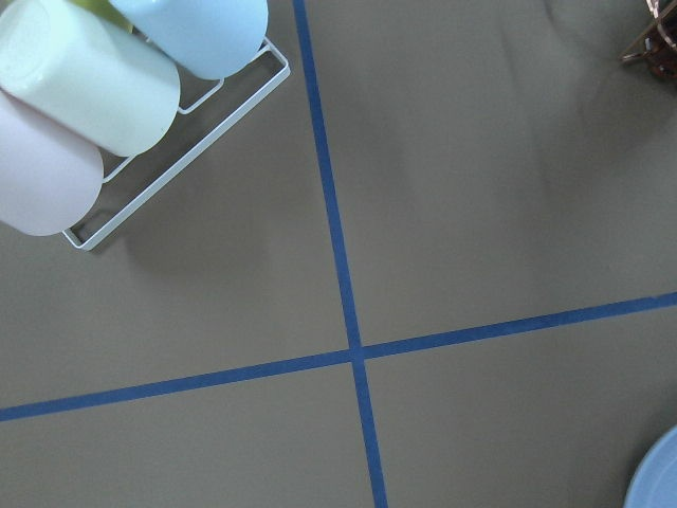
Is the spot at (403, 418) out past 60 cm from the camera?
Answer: no
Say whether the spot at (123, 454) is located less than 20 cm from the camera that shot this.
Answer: no
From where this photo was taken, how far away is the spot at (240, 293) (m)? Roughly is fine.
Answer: 0.39
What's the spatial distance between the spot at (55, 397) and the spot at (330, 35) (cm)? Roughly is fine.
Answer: 37
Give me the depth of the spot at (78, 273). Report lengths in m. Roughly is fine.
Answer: 0.40
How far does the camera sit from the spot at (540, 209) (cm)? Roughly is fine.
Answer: 39
